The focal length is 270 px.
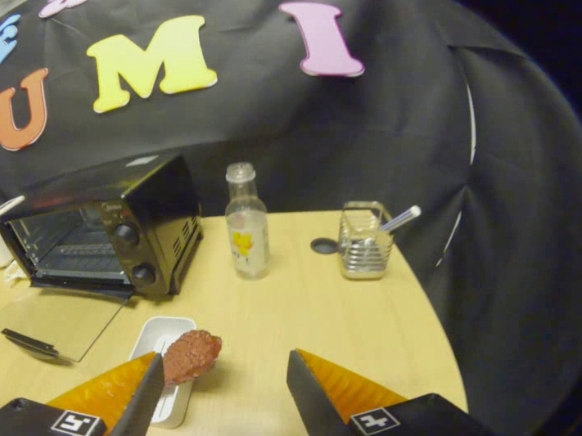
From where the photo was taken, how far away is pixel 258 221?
377 millimetres

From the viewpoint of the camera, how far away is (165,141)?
2.007 feet

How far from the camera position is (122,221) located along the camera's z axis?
268 millimetres

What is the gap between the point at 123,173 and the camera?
34.8 centimetres

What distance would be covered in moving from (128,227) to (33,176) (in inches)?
29.20

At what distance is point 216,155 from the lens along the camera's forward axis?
643 millimetres

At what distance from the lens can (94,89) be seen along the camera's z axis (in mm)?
509

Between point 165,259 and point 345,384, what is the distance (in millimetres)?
316

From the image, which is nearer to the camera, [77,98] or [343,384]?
[343,384]

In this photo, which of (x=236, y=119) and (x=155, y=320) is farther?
(x=236, y=119)

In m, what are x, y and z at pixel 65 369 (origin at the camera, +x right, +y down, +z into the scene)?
(-0.290, 0.226, 0.194)

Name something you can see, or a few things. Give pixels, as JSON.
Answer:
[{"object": "electric oven", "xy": [103, 228]}]

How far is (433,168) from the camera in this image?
0.699m

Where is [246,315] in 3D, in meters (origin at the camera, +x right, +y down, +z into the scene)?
(-0.057, 0.153, 0.338)

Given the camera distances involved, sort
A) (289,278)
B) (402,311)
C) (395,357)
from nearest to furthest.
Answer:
(395,357) → (402,311) → (289,278)

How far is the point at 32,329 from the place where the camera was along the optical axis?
0.784 feet

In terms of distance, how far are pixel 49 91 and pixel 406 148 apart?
105.9 centimetres

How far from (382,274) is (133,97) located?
2.428ft
